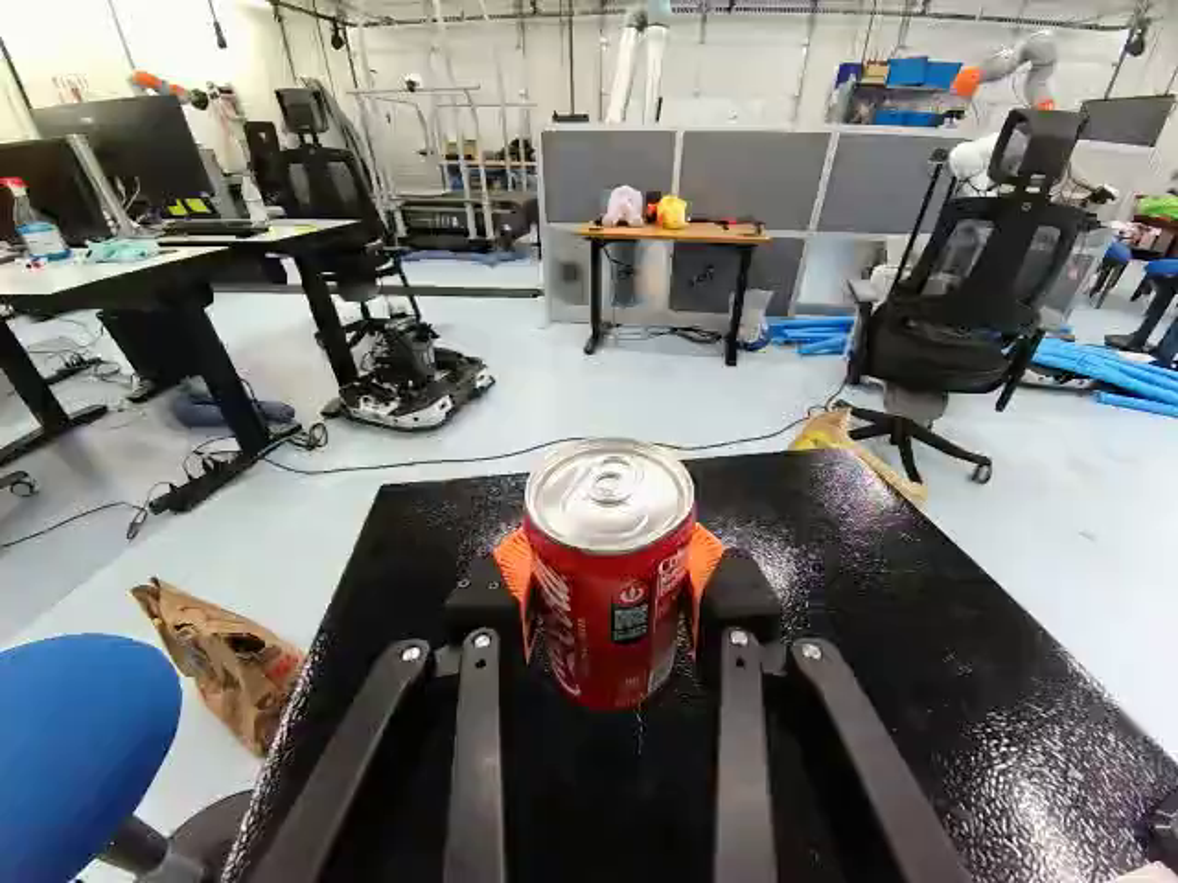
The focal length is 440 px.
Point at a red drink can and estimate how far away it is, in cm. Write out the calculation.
Pixel: (608, 501)
Edges: (534, 574), (685, 574)
Span in the image = 685 − 534 = 151 px
True span ≈ 4.8 cm
Depth = focal length × true span ÷ span in the image = 440 × 4.8 ÷ 151 = 14.0 cm
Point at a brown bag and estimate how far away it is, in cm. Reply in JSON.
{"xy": [243, 666], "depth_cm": 80.0}
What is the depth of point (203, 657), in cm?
86.2
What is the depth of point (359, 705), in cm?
10.8
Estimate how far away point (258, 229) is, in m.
1.603
